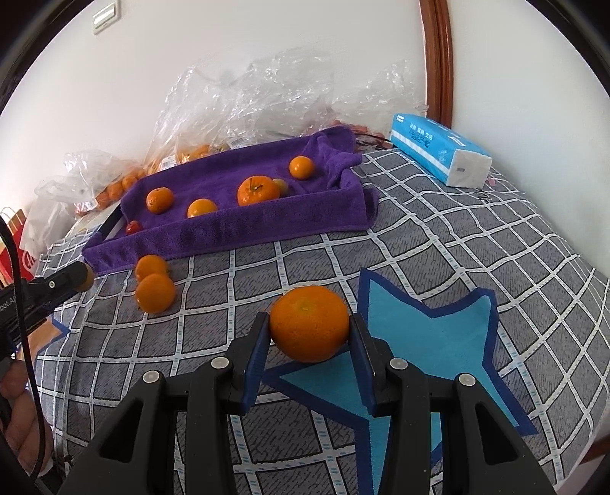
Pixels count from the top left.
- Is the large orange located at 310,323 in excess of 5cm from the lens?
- Yes
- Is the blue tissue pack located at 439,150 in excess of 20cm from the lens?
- Yes
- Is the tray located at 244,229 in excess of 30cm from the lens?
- No
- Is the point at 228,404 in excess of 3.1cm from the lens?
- Yes
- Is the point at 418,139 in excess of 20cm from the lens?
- Yes
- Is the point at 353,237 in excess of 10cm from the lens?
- Yes
